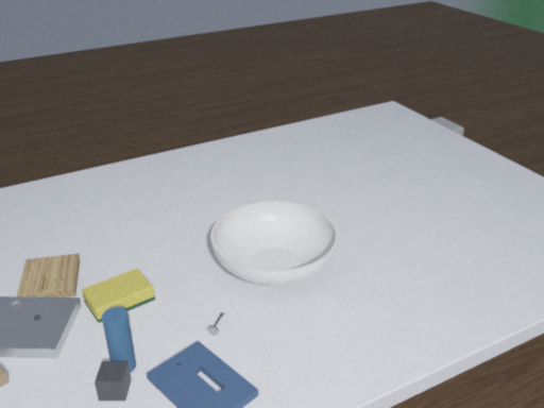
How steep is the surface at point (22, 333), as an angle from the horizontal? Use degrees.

~0 deg

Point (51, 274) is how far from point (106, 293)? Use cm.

~11.3 cm

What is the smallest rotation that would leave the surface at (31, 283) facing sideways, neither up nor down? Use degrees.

~90 deg

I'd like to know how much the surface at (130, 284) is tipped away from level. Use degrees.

~0 deg

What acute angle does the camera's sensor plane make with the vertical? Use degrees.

~31 deg

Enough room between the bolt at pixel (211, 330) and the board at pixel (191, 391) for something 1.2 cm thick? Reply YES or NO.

YES

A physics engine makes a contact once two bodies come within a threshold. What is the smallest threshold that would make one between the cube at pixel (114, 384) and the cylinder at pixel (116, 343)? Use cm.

~0.7 cm

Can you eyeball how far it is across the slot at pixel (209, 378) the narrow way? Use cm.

~1.1 cm

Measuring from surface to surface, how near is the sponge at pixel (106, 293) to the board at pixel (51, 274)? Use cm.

~2.0 cm

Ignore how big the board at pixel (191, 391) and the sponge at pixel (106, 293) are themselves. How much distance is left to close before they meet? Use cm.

~11.7 cm

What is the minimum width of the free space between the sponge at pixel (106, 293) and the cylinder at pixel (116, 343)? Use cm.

~7.8 cm

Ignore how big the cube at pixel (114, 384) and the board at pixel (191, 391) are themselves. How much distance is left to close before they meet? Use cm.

~1.9 cm

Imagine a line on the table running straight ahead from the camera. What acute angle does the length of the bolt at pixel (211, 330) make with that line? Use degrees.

~18 deg

